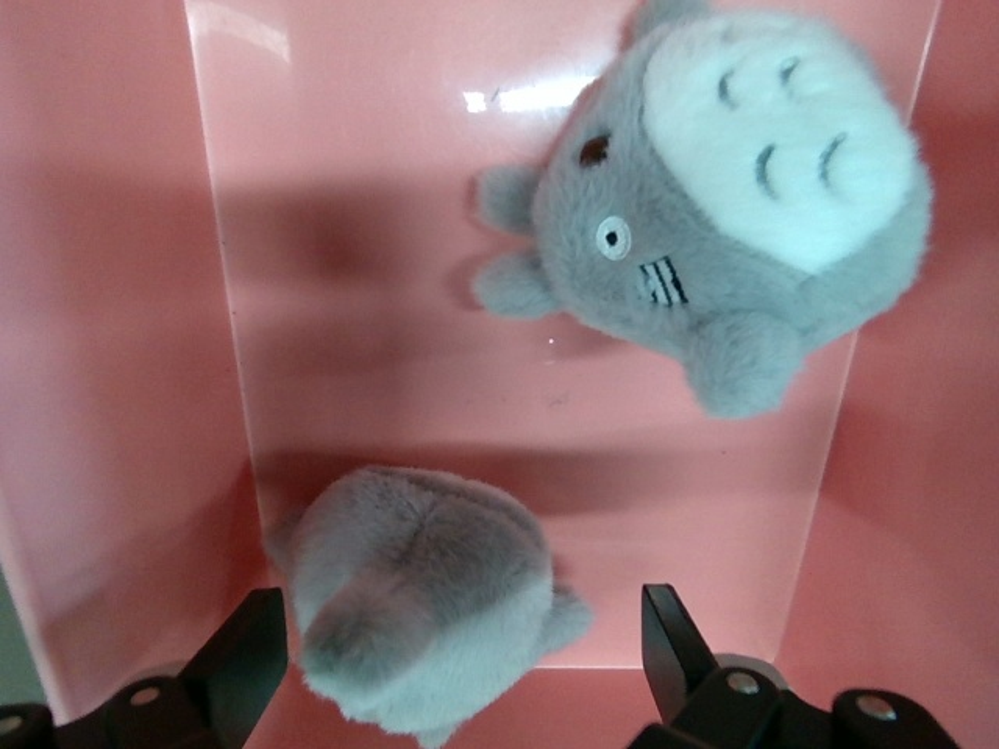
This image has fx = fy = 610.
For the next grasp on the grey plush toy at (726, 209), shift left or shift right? right
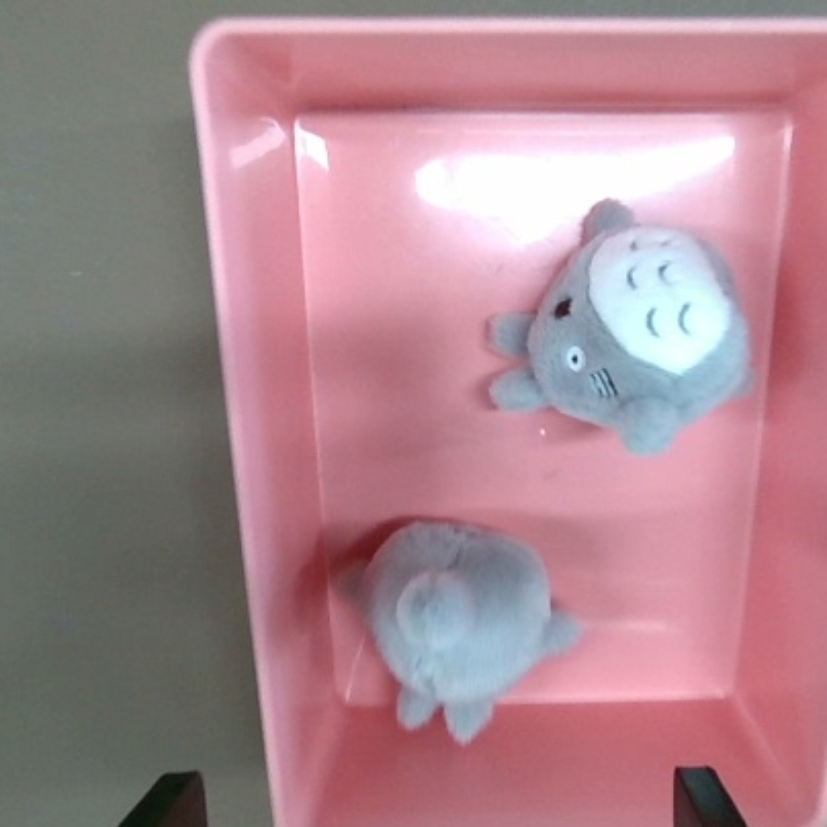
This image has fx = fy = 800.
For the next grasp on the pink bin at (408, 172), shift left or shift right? left
